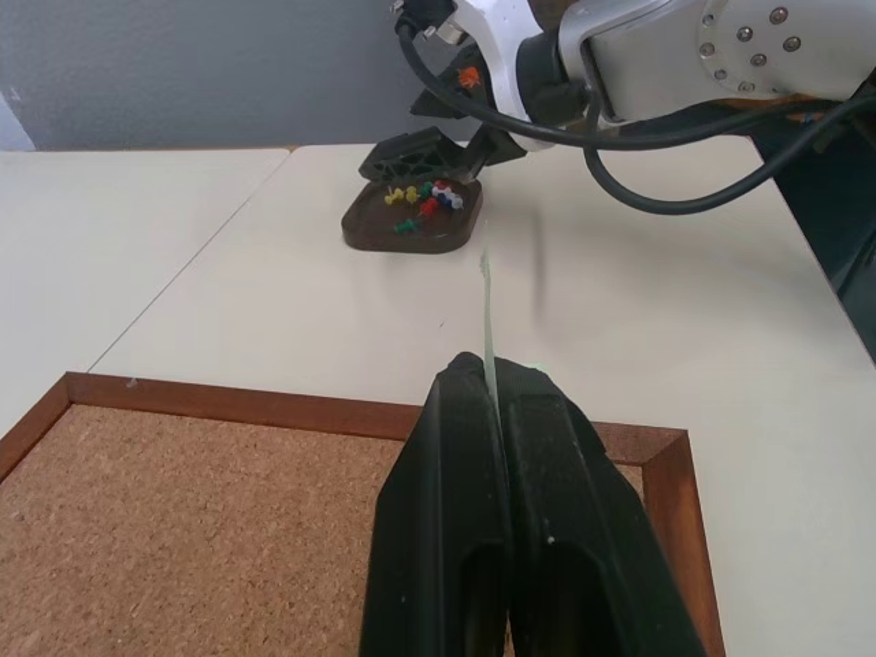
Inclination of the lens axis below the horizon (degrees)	40
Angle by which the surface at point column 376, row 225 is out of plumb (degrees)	86
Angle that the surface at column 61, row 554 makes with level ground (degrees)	1
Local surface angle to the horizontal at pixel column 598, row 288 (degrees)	0
